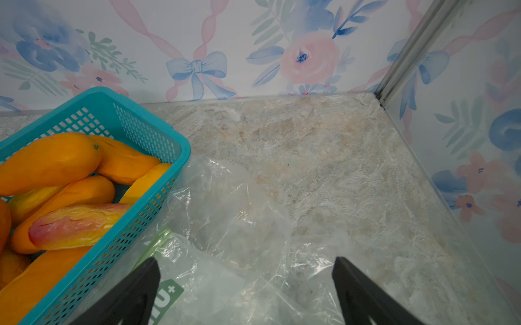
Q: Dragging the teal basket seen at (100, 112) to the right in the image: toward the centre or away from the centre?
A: toward the centre
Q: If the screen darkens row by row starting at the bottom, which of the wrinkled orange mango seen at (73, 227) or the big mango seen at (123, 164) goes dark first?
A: the wrinkled orange mango
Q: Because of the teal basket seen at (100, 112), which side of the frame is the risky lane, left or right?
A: left
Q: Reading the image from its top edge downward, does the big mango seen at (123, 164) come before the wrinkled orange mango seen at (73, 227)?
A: yes
